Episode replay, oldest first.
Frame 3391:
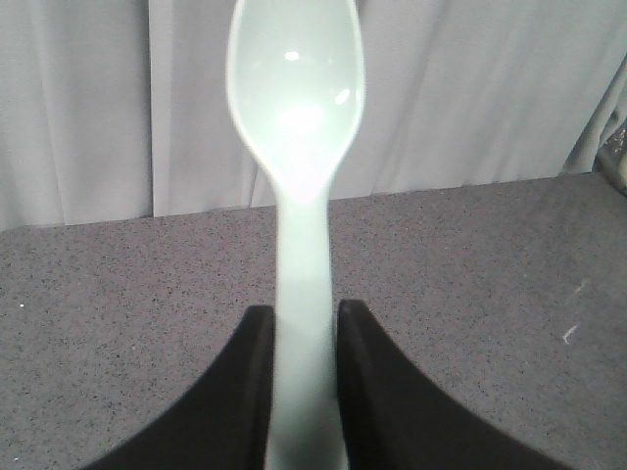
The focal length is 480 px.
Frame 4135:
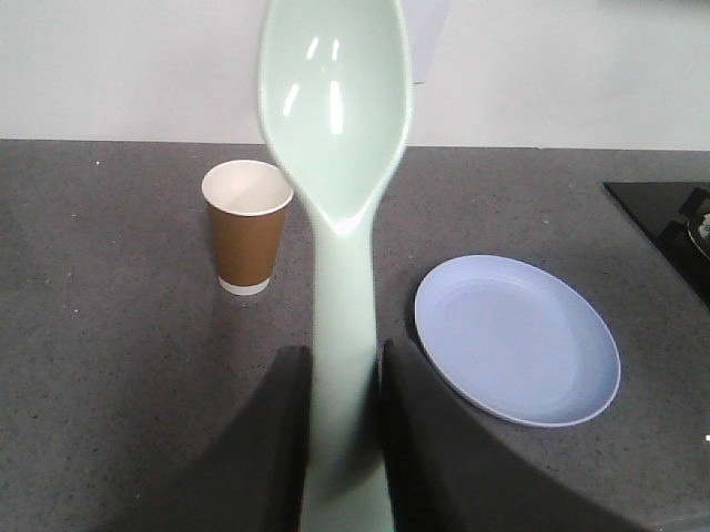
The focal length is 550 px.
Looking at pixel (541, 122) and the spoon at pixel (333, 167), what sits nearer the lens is the spoon at pixel (333, 167).
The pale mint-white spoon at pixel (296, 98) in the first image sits 14.0 cm from the camera.
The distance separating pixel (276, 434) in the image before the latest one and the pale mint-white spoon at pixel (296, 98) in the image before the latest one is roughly 8.9 cm.
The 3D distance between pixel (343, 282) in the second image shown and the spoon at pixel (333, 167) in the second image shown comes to 3.0 cm.
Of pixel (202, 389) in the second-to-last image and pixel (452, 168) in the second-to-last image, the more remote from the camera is pixel (452, 168) in the second-to-last image.
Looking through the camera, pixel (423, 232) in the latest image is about 73.2 cm away.
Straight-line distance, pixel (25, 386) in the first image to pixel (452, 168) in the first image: 64.2 cm.
